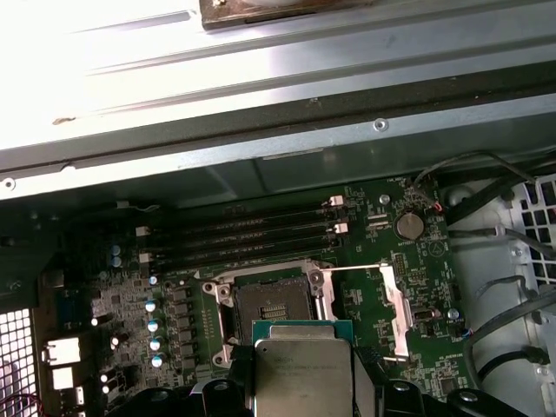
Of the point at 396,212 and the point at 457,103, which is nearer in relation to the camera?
the point at 457,103

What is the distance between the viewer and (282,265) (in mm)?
266

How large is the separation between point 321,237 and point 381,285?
60mm

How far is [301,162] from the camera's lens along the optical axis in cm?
18.2

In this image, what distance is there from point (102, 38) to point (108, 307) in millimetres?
235

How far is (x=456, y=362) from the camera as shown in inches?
10.09

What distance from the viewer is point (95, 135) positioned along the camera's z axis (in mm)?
126

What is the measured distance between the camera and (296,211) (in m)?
0.268

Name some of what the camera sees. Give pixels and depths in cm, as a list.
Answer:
- grey metal cpu cover (400, 307): 21.2 cm

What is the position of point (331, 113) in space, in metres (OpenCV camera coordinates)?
(0.019, -0.036, 0.123)

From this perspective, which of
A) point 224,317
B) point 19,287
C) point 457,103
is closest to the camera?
point 457,103

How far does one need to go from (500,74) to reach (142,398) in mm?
161

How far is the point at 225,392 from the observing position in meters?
0.107

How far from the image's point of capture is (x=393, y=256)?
0.872ft

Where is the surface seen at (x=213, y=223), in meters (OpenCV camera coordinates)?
(-0.051, 0.008, 0.271)

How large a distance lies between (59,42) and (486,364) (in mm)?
451

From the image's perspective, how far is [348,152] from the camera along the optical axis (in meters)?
0.177

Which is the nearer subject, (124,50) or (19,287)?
(19,287)
